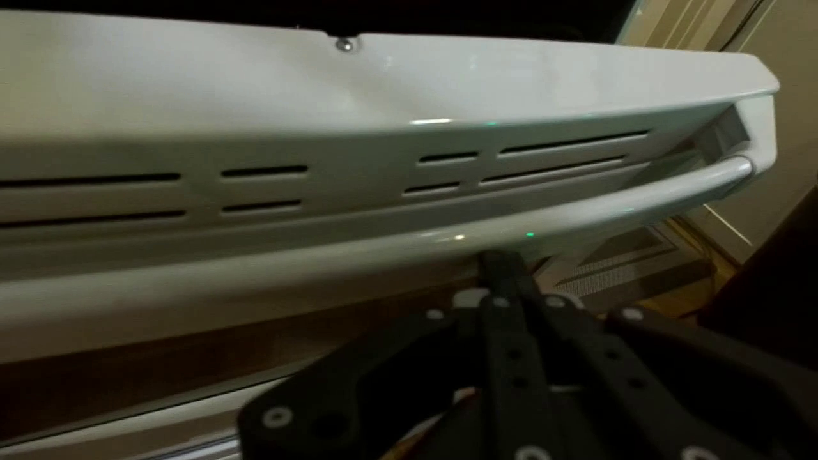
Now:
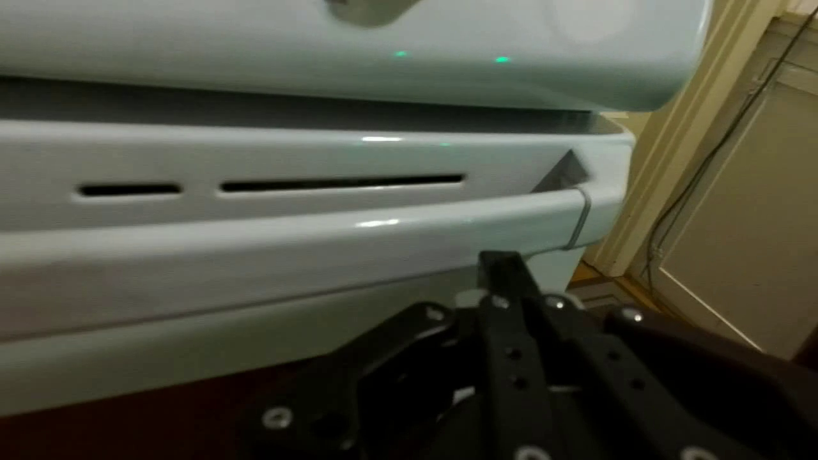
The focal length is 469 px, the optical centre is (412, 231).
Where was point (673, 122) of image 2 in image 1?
[686, 21]
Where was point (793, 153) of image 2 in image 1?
[796, 51]
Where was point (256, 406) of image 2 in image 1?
on the gripper
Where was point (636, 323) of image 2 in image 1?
on the gripper
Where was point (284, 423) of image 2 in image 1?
on the gripper
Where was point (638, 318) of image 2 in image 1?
on the gripper
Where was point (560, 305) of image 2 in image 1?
on the gripper
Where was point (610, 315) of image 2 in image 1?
on the gripper
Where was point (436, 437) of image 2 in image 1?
on the gripper
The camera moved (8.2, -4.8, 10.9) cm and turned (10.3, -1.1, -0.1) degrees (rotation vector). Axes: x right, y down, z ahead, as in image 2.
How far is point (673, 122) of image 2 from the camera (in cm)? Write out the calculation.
Same point in image 1: (686, 21)
Lens distortion: small
Corrected for the turn = (686, 21) rotated by (-10.3, 1.1, 0.1) degrees = (681, 114)
Disparity in x = 681 − 673 = 8 px, too small to triangulate
Depth ≈ 129.1 cm
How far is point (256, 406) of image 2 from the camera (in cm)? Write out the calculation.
Same point in image 1: it moves with the camera, so can't triangulate
Depth ≈ 8.8 cm
